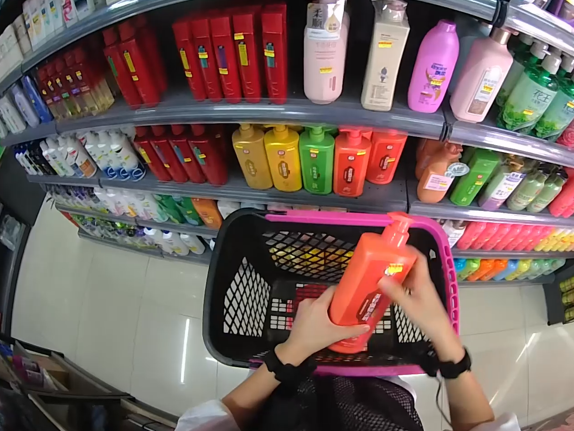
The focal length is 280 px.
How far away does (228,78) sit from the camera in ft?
1.687

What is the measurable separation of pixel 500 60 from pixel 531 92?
0.102 meters

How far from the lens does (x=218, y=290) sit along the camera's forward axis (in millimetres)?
644

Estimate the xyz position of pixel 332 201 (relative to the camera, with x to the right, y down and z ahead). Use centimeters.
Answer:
(14.2, -4.4, 86.0)

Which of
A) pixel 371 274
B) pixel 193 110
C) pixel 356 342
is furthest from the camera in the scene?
pixel 193 110

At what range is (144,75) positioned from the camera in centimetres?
54.9

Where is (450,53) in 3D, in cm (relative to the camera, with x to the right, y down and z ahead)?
(27.2, -29.5, 37.6)

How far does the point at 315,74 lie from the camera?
0.467 meters

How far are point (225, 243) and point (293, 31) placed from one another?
0.486 m

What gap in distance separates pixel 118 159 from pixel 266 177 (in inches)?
21.97

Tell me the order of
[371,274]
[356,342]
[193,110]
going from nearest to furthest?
[371,274] < [356,342] < [193,110]

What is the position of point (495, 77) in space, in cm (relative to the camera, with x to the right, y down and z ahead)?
(36.3, -26.0, 35.9)

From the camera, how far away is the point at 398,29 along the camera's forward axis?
352 millimetres

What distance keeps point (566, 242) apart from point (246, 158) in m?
1.408

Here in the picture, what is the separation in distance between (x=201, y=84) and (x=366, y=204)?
593 millimetres

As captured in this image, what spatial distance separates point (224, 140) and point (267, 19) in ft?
1.521

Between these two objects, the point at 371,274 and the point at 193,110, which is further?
the point at 193,110

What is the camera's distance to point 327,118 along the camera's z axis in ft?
1.963

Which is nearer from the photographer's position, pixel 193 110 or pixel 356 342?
pixel 356 342

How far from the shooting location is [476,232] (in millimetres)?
888

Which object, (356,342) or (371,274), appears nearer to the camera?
(371,274)

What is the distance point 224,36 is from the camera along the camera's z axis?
43.0cm

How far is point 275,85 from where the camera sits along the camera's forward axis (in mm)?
507
